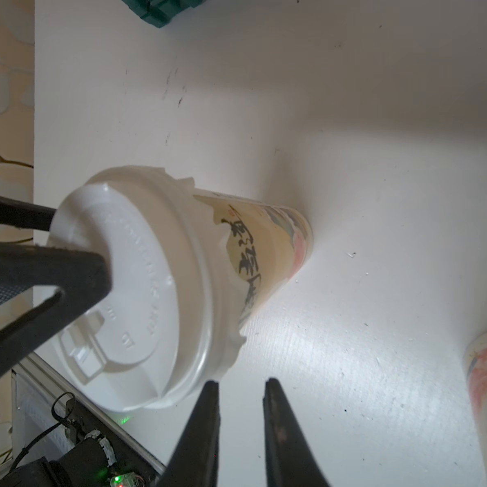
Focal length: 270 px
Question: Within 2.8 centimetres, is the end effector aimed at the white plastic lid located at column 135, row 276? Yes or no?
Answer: No

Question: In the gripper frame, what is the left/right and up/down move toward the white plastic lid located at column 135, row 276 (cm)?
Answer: To center the white plastic lid located at column 135, row 276 on the tool axis, the gripper moves 3.9 centimetres left and 3.0 centimetres up.

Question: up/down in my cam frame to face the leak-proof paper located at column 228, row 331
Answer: Pointing the TCP at the leak-proof paper located at column 228, row 331 means moving it in the image up.

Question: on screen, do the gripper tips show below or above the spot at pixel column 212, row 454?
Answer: The gripper tips appear above the spot at pixel column 212, row 454 in the picture.

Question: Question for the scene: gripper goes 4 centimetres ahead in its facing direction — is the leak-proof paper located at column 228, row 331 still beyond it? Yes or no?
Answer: No

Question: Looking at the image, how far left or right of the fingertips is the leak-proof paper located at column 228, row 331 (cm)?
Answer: Seen from the wrist camera, the leak-proof paper located at column 228, row 331 is offset from the fingertips by 0.3 centimetres left.

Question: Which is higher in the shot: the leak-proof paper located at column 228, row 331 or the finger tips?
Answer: The leak-proof paper located at column 228, row 331 is higher in the shot.

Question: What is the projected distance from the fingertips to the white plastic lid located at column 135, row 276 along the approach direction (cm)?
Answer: The forward offset of the white plastic lid located at column 135, row 276 from the gripper's fingertips along the gripper's axis is 2.3 centimetres.

